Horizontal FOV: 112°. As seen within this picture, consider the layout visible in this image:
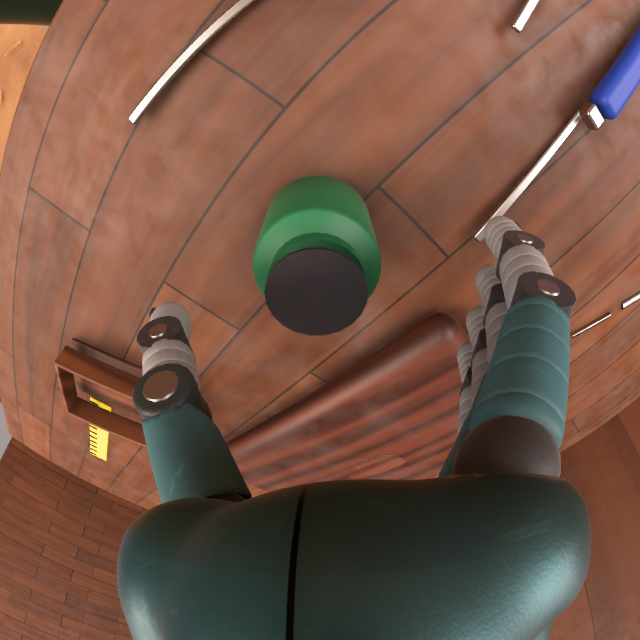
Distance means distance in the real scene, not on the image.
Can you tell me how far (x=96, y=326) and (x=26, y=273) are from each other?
0.332 ft

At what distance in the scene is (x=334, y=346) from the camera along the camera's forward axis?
293 millimetres

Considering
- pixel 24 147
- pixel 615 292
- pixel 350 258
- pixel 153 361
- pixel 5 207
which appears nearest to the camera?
pixel 153 361

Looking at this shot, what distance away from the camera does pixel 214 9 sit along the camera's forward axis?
0.127 meters

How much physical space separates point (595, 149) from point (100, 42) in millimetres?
374

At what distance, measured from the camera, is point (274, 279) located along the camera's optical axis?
0.473ft

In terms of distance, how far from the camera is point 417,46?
0.473 ft

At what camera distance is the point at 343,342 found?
29.0 centimetres

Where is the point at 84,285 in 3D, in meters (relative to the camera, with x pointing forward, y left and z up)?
(0.250, 0.221, 0.032)

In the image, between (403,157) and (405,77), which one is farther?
(403,157)

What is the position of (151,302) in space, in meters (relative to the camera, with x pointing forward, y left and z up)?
(0.263, 0.149, 0.016)

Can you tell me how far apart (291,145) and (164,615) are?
220 mm

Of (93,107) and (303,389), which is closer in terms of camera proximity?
(93,107)

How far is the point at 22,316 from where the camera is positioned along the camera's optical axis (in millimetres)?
273

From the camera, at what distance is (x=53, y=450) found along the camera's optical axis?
1.626 feet

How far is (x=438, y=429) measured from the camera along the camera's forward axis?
0.323m

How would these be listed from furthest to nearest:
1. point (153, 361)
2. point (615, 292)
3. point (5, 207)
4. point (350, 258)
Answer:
point (615, 292)
point (5, 207)
point (350, 258)
point (153, 361)

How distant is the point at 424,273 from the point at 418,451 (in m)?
0.222

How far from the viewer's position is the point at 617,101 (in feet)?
0.393

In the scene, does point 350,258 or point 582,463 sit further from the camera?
point 582,463

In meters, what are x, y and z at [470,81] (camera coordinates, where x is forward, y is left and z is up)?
(0.155, -0.097, 0.153)

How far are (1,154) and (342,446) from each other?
4.938 ft

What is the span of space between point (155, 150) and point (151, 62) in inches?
2.51
